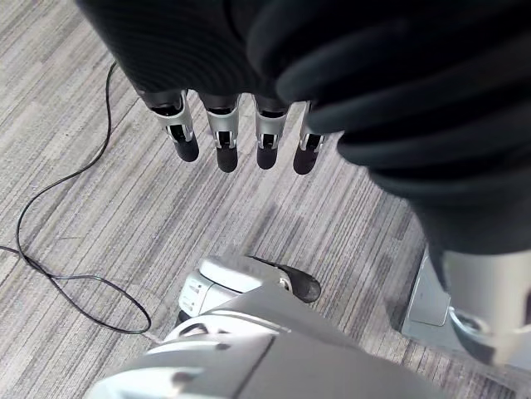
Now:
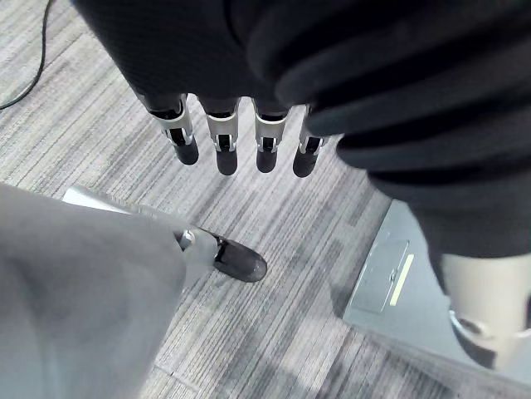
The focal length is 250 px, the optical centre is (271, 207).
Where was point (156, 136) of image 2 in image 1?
[208, 179]
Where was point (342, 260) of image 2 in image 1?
[392, 274]
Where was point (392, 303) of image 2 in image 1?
hidden
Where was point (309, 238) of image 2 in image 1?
[358, 256]
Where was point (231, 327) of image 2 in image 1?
hidden
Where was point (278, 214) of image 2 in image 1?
[324, 236]
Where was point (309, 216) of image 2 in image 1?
[355, 235]
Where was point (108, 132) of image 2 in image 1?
[169, 180]
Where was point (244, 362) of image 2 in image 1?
hidden
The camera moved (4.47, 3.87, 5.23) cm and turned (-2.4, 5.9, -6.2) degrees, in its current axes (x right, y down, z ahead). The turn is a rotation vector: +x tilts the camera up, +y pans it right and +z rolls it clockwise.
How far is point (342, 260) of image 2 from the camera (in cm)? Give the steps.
In image 1: (392, 274)
Lens distortion: small
With the camera's turn undone = (392, 274) rotated by (2.4, -5.9, 6.2) degrees = (354, 271)
Disparity in x = 354 - 342 = 12 px
Pixels from centre = 354 - 271 = 83 px
Depth = (focal length * move right - pixels from centre * move ahead) / disparity = (250 * 4.47 - 83 * 5.23) / 12 = (1117.5 - 434.09) / 12 = 683.41 / 12 = 57.0 cm
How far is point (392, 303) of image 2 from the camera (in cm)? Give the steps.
In image 1: hidden, so can't triangulate
Estimated depth ≈ 44.7 cm
